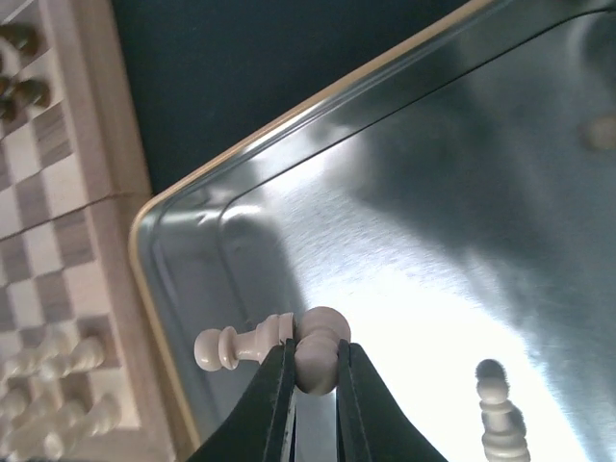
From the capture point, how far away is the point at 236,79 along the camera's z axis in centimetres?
18.0

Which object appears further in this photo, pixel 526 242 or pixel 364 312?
pixel 364 312

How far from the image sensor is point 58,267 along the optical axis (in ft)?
0.700

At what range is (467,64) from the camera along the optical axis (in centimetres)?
13.3

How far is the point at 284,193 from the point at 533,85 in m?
0.103

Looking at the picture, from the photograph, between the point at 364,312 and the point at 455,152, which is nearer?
the point at 455,152

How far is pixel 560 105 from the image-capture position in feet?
0.404

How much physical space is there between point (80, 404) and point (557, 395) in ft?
0.783

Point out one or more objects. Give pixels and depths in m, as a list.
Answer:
- pale pawn (318,342): 0.088 m

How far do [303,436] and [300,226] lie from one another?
10.1cm

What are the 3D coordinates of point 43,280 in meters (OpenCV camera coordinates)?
(-0.154, 0.029, 0.221)

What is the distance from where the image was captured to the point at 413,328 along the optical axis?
15.2cm

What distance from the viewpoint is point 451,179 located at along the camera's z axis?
14.1cm

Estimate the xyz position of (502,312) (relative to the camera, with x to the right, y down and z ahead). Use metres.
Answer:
(0.073, 0.029, 0.138)

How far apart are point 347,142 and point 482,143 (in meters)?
0.051

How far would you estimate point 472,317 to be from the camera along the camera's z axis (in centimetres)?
14.2

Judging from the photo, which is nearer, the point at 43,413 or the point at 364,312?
the point at 364,312

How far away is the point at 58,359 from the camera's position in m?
0.186
